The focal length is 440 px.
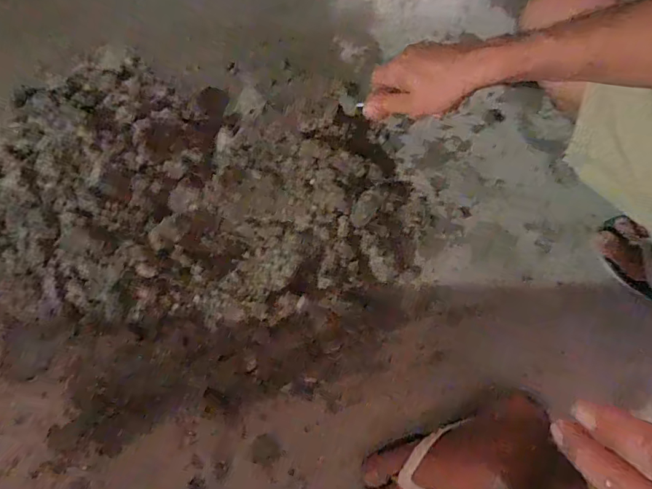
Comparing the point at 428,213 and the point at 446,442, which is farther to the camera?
the point at 428,213

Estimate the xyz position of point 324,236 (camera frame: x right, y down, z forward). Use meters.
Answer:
(-0.002, -0.012, 0.640)

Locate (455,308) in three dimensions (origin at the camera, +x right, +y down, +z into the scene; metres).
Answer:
(0.192, 0.095, 0.652)

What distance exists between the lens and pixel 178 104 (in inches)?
26.51

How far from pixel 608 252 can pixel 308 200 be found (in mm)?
457

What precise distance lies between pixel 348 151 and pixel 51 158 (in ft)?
1.39

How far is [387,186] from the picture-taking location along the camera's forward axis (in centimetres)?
67.5

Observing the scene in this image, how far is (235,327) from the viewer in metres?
0.59

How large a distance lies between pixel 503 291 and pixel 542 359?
11.0 centimetres

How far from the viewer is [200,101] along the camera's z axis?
2.223 ft

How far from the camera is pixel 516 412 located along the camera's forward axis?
2.013 ft

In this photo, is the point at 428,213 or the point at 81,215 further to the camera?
the point at 428,213

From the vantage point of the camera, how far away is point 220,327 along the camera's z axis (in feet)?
1.92

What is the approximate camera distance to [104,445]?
1.983 feet

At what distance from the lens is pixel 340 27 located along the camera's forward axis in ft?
2.40

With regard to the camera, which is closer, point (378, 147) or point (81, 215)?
point (81, 215)

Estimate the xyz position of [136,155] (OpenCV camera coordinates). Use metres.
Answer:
(-0.263, -0.123, 0.608)

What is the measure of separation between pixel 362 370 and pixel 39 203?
508mm

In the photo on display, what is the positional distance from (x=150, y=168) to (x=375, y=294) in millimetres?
363

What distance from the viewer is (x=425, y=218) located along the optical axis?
0.68 metres

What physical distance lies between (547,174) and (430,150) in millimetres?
187
